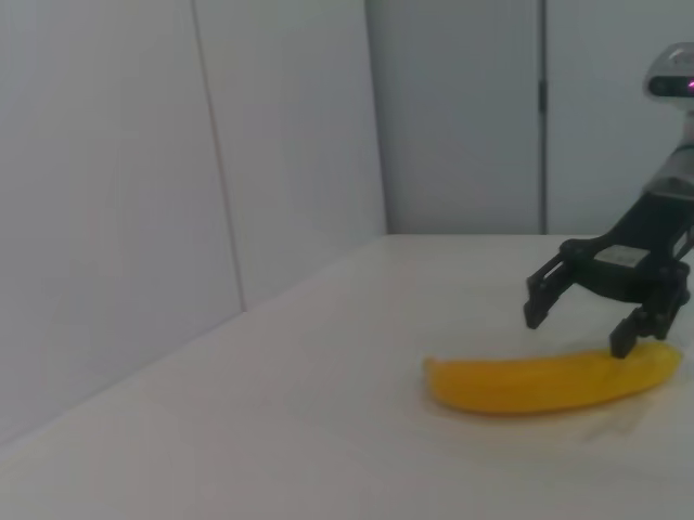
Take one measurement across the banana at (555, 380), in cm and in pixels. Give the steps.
Physical size ≈ 17.7 cm
Endpoints: (428, 390), (674, 372)
Size in pixels = √((674 - 428)² + (390 - 372)²) = 247 px
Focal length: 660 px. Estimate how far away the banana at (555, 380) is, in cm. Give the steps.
Depth = focal length × physical size / size in pixels = 660 × 17.7 / 247 = 47.3 cm
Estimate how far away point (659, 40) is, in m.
0.791
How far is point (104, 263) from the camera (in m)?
0.590
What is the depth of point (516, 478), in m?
0.390
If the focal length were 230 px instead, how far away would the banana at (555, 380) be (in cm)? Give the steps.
Depth = focal length × physical size / size in pixels = 230 × 17.7 / 247 = 16.5 cm
